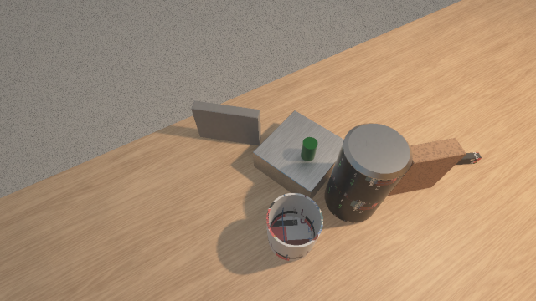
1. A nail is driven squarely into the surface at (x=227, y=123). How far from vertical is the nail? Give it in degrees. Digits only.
90
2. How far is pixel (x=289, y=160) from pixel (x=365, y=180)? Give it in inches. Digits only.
5
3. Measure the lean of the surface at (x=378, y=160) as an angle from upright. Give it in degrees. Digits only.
90
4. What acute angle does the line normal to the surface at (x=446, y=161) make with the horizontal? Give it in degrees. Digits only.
0
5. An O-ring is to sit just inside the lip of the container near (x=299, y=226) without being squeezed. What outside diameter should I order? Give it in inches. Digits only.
2
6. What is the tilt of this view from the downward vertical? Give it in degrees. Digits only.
34
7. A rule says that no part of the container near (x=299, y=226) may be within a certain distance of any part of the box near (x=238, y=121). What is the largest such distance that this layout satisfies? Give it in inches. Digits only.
4
